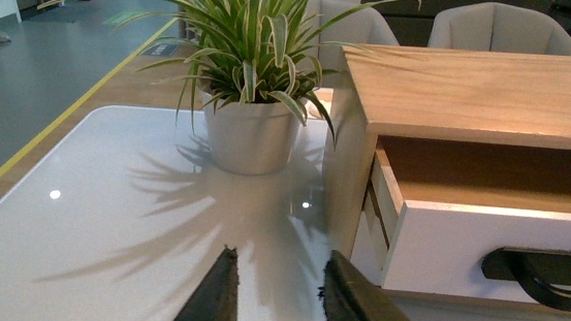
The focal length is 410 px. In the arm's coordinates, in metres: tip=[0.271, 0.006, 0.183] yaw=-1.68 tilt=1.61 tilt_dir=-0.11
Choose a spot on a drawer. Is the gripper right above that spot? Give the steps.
Drawer: pixel (457, 248)
Where the gripper would land: below the picture
Error right in the picture ≈ 0.140 m
Error up in the picture ≈ 0.141 m
Picture right, in the arm's axes = (cos(yaw), sin(yaw)) = (cos(-1.68), sin(-1.68)) = (-0.109, -0.994)
Picture up, in the arm's axes = (-sin(yaw), cos(yaw)) = (0.994, -0.109)
Move = error right × picture right + error up × picture up = 0.140 × (-0.109, -0.994) + 0.141 × (0.994, -0.109) = (0.125, -0.155) m
Goal = tip + move = (0.271, 0.006) + (0.125, -0.155) = (0.396, -0.149) m
Length of the move = √(0.125² + (-0.155)²) = 0.199 m
Lined up (within 0.02 m)? 0.199 ≥ 0.02, so no
